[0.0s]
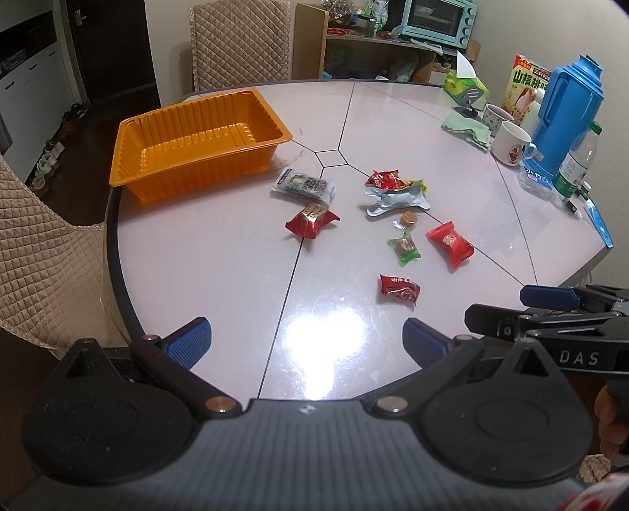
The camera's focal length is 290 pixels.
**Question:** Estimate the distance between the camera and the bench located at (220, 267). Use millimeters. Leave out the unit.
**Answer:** 349

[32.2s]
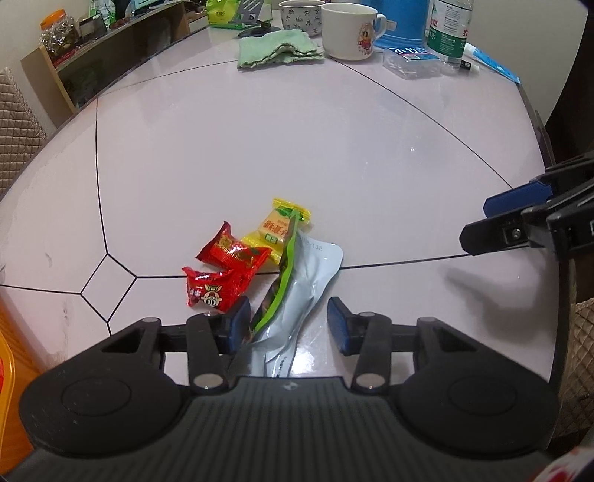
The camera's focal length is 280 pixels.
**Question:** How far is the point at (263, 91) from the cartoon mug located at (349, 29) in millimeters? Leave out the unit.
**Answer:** 159

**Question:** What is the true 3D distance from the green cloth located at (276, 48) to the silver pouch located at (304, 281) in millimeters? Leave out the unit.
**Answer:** 346

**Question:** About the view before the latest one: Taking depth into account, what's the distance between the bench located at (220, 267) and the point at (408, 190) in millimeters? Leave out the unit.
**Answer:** 290

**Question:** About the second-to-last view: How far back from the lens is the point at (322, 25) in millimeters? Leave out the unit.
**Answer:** 920

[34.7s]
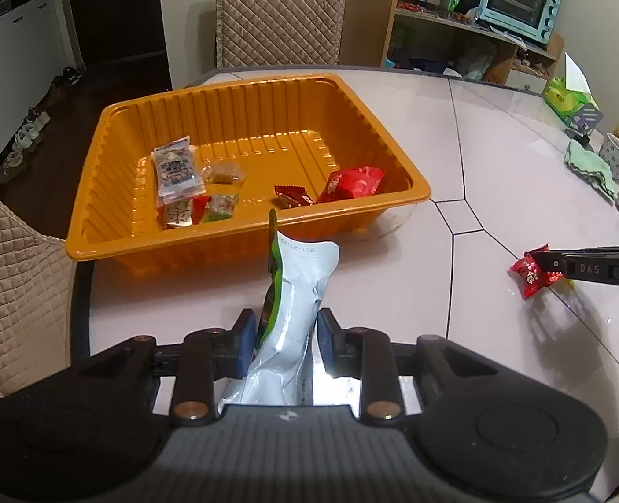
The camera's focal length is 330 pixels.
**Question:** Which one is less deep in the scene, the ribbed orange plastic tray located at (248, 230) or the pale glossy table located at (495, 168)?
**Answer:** ribbed orange plastic tray

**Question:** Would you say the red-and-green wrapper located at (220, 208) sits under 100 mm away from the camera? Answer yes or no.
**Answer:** No.

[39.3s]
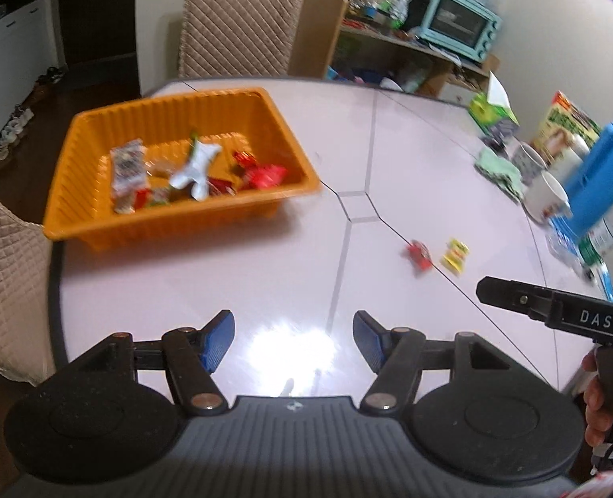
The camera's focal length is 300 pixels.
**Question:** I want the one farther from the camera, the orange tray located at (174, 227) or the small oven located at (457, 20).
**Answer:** small oven

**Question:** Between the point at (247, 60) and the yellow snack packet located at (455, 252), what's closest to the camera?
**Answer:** yellow snack packet located at (455, 252)

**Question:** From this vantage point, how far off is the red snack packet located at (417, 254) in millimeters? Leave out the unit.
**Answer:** 340

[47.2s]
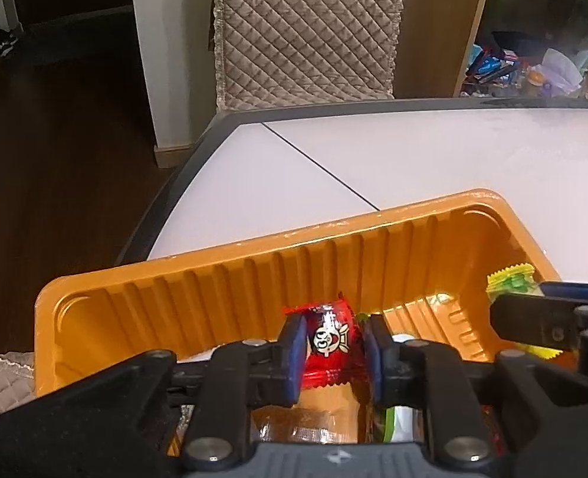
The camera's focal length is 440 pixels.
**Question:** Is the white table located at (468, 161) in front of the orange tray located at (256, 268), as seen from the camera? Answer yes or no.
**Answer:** No.

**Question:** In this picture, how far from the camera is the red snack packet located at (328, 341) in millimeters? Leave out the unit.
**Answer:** 144

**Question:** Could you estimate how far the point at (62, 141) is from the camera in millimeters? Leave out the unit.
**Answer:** 1563

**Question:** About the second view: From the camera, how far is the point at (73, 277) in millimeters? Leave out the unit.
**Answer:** 194

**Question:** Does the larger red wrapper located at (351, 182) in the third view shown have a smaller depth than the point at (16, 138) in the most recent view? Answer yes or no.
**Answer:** Yes.

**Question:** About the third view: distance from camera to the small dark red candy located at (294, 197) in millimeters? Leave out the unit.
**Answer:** 298

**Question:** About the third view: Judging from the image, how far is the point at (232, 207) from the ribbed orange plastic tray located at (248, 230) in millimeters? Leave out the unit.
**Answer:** 82

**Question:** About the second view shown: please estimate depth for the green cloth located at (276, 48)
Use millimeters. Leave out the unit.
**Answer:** 333

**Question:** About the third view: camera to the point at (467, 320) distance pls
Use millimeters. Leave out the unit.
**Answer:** 256

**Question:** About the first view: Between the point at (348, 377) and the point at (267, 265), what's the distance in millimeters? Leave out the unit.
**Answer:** 164

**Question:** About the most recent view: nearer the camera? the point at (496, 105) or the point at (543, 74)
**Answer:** point at (496, 105)

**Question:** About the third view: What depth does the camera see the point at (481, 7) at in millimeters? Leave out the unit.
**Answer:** 853

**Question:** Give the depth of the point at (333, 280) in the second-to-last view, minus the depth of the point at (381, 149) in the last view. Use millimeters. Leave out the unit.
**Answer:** -72

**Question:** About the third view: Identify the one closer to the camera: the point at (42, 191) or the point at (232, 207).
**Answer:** point at (232, 207)

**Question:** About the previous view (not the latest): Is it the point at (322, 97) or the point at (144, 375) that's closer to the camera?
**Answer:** point at (144, 375)

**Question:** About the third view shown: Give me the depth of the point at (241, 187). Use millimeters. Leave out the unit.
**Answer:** 318

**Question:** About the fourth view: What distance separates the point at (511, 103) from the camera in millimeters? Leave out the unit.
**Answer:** 1049

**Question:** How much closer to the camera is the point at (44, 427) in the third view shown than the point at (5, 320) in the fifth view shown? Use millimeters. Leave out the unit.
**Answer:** 1030

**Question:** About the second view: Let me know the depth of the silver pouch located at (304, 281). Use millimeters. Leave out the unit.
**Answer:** 154

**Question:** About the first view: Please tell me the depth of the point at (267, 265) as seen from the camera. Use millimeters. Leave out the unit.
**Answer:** 357

